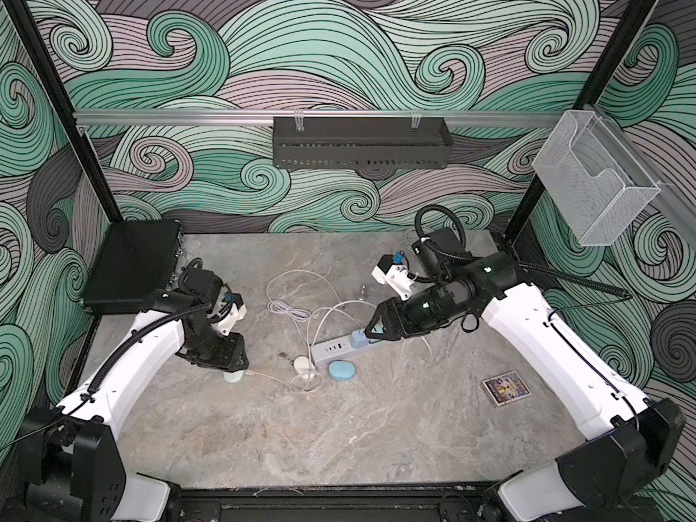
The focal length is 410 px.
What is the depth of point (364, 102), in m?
0.960
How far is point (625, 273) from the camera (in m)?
0.851
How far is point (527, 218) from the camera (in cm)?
119.1
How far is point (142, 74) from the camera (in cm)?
91.0
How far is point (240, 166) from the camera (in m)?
1.100
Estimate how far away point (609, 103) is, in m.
0.889
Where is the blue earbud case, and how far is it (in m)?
(340, 370), 0.936 m
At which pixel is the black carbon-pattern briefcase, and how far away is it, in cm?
(134, 265), 109.0 cm
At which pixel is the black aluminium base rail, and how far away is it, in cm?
(456, 518), 74.6 cm
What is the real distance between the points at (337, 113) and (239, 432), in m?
0.751
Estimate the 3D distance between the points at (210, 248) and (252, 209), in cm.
16.9
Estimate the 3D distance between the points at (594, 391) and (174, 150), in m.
1.000
